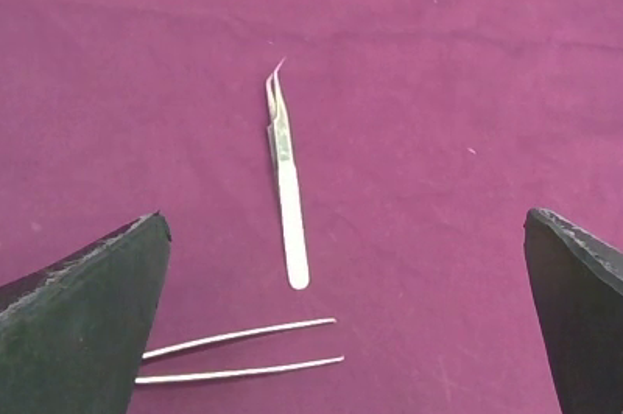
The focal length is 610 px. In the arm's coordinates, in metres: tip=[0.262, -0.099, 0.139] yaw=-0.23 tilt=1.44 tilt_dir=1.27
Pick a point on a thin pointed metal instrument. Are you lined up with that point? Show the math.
Thin pointed metal instrument: at (279, 133)
Spot straight below the gripper: (216, 340)
Offset right in the image ≈ 0.016 m
Offset up in the image ≈ 0.101 m
Image right, in the arm's axes = (cos(yaw), sin(yaw)) = (cos(-0.23), sin(-0.23)) = (0.974, -0.228)
Image up, in the arm's axes = (-sin(yaw), cos(yaw)) = (0.228, 0.974)
Move = offset right * image right + offset up * image up = 0.016 * (0.974, -0.228) + 0.101 * (0.228, 0.974) = (0.039, 0.095) m
New position = tip + move = (0.262, -0.099) + (0.039, 0.095) = (0.301, -0.004) m
Length of the move = sqrt(0.039^2 + 0.095^2) = 0.103 m
Lined up (within 0.02 m)? 0.103 >= 0.02, so no
